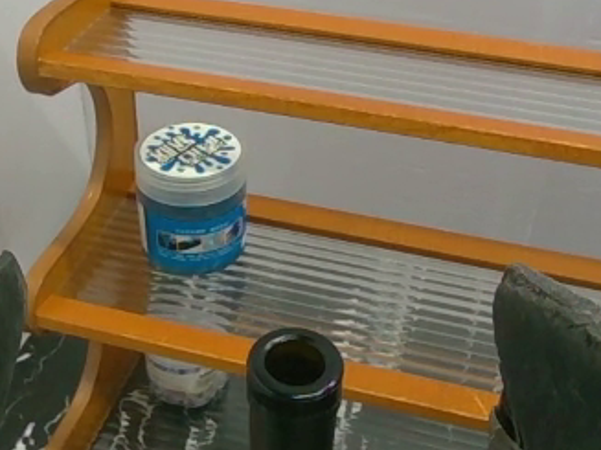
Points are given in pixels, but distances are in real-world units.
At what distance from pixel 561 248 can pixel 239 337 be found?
350 mm

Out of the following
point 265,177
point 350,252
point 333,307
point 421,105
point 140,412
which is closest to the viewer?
point 421,105

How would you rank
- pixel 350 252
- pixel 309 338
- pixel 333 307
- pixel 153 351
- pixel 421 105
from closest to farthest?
1. pixel 309 338
2. pixel 421 105
3. pixel 153 351
4. pixel 333 307
5. pixel 350 252

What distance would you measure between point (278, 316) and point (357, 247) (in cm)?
7.4

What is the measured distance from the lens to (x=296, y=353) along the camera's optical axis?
0.807ft

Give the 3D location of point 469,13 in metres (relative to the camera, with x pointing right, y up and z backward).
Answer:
(0.123, 0.154, -0.578)

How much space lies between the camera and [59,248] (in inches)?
17.89

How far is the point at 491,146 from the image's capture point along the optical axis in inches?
13.80

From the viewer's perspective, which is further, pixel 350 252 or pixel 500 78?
pixel 350 252

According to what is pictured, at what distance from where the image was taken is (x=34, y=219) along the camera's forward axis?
26.57 inches

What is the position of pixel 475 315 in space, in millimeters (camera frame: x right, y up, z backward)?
(100, -51, -465)

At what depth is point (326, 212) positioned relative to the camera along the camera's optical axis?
51.3cm

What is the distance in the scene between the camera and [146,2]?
0.440 meters

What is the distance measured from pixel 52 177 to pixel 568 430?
2.062ft

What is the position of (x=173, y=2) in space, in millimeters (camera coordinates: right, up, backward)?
(-72, 126, -442)

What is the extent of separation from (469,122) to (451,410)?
142 mm

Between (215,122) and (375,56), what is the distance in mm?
262

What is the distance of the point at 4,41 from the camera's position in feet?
1.889

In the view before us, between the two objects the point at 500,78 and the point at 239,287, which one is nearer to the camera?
the point at 500,78

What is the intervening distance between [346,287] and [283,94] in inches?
5.99

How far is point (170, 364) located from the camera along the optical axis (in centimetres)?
54.7

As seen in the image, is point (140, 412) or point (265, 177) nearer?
point (140, 412)

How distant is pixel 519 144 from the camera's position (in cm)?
34.8
